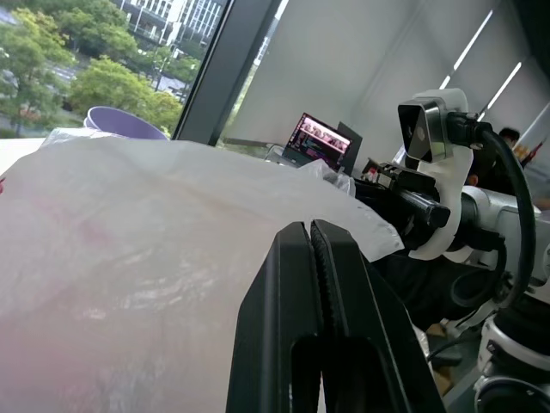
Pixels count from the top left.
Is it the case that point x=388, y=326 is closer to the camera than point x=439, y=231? yep
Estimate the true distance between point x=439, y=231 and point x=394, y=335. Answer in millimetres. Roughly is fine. Looks like 197 mm.
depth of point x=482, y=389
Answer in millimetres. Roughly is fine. Roughly 299 mm from the viewpoint.
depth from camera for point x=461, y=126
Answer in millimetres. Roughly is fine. It's roughly 200 mm from the lens.
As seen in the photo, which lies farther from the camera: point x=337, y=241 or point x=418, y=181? Looks like point x=418, y=181.
